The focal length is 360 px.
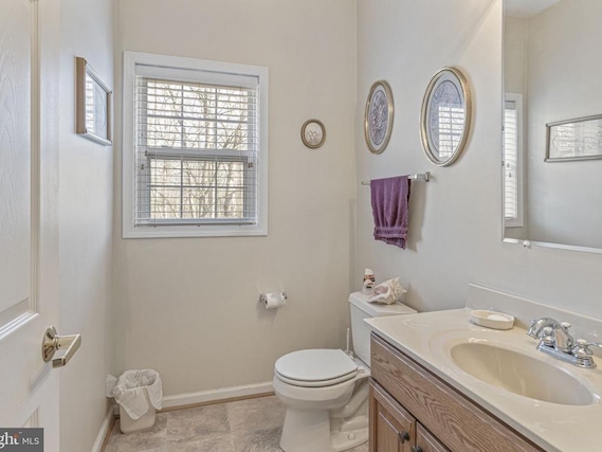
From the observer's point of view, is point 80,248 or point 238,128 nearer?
point 80,248

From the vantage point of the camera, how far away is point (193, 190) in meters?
2.40

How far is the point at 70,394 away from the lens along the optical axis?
1412 mm

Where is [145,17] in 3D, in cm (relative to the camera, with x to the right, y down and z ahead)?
(-95, -128, 222)

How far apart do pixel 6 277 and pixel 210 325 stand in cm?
186

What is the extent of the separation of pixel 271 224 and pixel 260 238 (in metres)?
0.12

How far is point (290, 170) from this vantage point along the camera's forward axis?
2526 mm

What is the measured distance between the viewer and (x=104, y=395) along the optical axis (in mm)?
2010

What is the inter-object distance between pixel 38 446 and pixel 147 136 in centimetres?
193

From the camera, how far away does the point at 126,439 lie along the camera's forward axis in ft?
6.59

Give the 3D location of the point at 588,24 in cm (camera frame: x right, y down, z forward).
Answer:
(89, -62, 108)

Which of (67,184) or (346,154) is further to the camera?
(346,154)

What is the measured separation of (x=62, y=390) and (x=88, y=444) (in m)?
0.55

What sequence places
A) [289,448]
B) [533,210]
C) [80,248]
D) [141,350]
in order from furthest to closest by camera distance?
[141,350] → [289,448] → [80,248] → [533,210]

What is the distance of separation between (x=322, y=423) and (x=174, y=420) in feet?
3.14

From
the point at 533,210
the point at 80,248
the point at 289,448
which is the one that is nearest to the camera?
the point at 533,210

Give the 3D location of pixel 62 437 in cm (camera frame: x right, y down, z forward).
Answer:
(-86, 76, 131)

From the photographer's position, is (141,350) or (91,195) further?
(141,350)

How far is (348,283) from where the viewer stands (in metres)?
2.68

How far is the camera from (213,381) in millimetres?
2405

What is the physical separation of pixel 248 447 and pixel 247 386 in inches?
21.1

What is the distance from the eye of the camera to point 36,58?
738mm

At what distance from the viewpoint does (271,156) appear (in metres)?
2.48
